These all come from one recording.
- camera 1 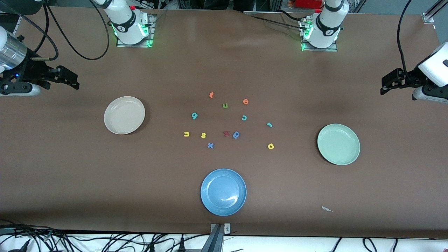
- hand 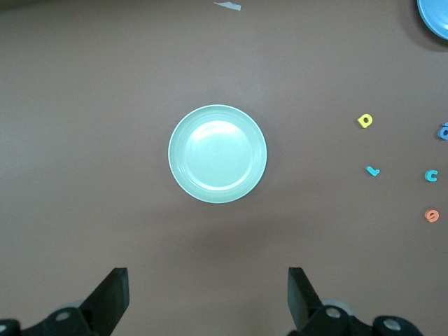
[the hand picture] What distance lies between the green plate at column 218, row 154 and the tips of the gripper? 40.5 centimeters.
